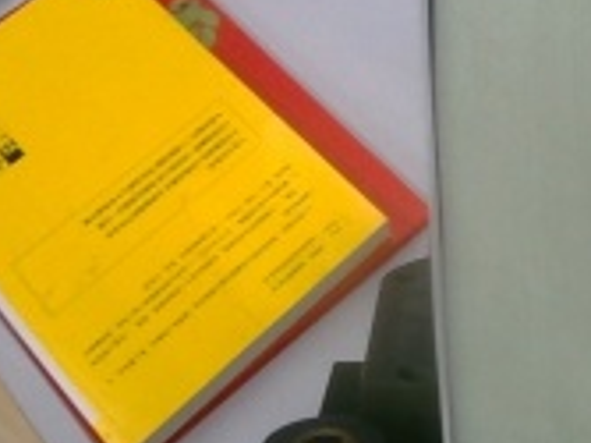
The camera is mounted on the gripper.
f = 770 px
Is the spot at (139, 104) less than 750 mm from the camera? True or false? True
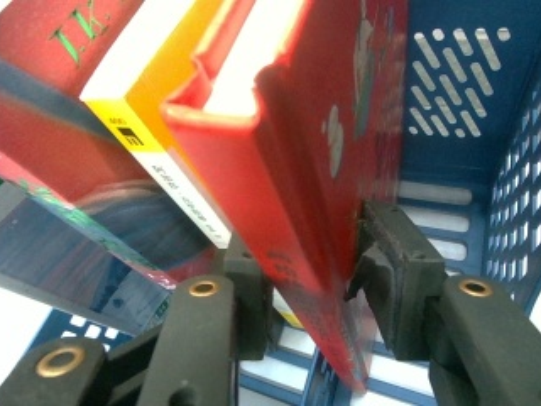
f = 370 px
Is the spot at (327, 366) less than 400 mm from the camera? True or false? True
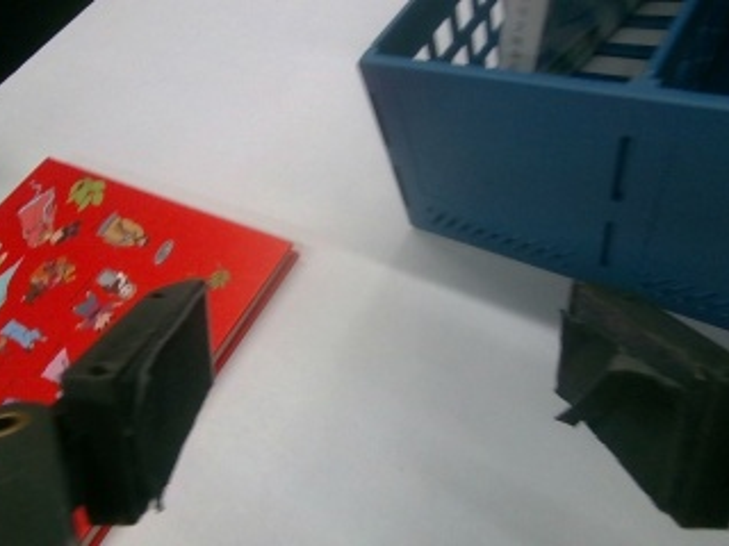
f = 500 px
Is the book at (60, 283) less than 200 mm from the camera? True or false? False
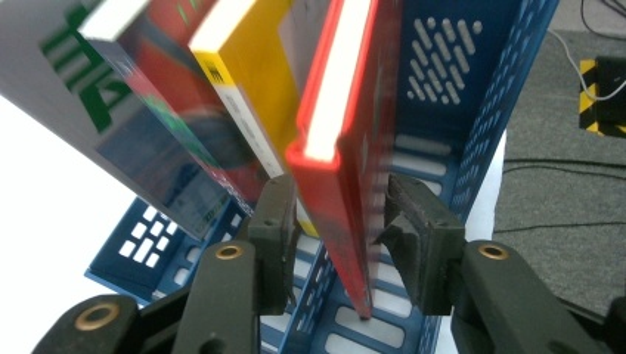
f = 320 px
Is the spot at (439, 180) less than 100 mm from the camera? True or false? False
